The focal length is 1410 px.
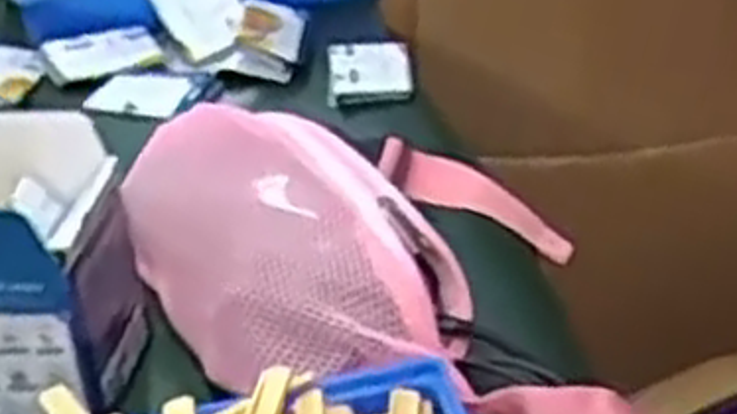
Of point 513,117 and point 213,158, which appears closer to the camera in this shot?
point 213,158

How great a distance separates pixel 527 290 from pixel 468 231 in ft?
0.153

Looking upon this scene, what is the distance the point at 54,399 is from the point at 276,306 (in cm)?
10.1

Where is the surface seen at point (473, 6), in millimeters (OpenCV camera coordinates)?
(80, -153, 1073)

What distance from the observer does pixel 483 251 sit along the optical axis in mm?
783

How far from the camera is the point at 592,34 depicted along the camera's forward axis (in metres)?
1.102

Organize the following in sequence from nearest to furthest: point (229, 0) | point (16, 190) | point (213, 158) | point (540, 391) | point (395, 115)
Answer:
1. point (540, 391)
2. point (16, 190)
3. point (213, 158)
4. point (395, 115)
5. point (229, 0)

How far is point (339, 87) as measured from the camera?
91.9cm

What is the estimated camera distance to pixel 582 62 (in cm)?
113.7

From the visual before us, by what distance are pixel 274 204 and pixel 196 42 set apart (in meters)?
0.328

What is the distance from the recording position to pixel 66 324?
62.5cm

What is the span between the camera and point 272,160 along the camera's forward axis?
718 millimetres

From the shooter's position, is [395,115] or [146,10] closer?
[395,115]

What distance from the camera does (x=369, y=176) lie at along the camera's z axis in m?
0.694

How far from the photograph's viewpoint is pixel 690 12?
1070mm

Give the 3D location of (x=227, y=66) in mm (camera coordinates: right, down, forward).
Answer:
(-96, -96, 974)

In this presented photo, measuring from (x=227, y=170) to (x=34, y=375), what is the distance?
0.473 ft

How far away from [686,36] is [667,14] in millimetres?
41

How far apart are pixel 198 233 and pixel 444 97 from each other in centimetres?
39.8

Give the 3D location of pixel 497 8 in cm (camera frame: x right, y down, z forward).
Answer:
(9.8, -15.1, 106.9)

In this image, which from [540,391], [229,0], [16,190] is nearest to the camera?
[540,391]

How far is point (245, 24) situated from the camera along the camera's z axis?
0.987 m
